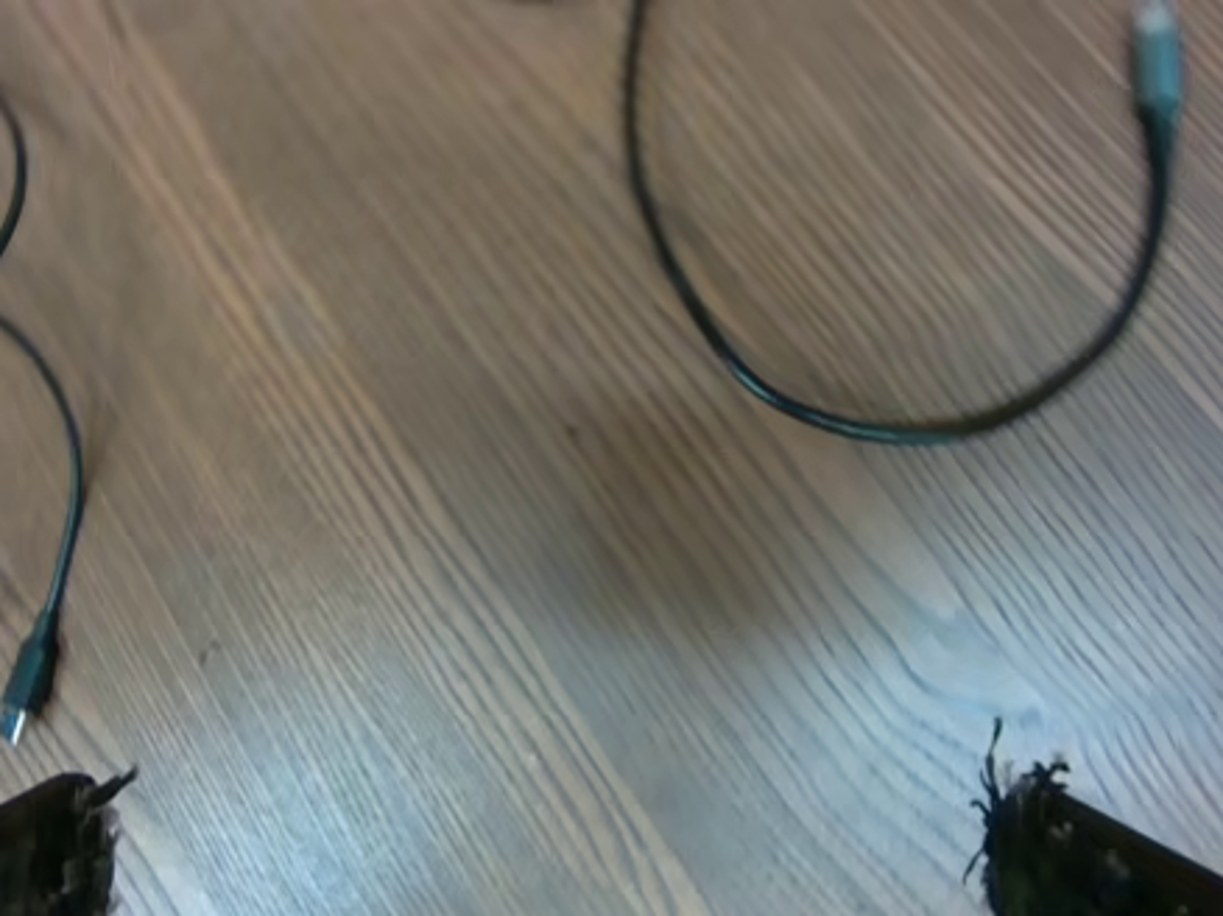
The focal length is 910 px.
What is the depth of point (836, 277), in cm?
29.2
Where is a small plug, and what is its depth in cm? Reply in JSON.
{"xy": [34, 668], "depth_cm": 34.6}
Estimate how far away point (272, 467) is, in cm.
33.4
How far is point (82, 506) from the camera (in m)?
0.351
